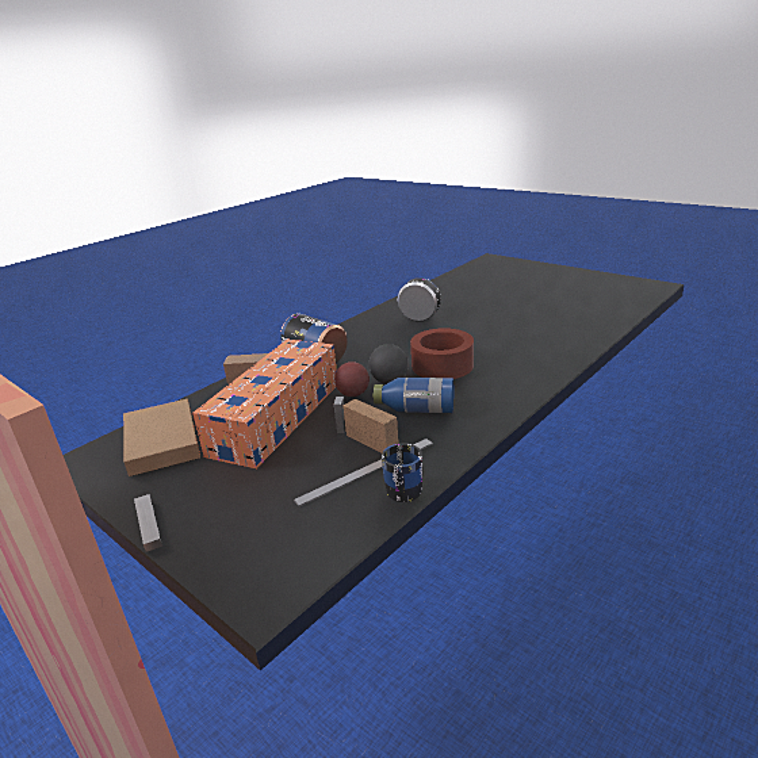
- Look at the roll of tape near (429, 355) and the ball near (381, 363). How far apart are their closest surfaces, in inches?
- ~0.7 inches
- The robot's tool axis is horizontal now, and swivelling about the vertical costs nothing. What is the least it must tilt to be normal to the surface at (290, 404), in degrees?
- ~0 degrees
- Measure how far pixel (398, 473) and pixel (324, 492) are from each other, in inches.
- ~4.3 inches
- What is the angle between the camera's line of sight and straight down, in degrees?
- ~62 degrees
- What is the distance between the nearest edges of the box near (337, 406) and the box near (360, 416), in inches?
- ~0.3 inches
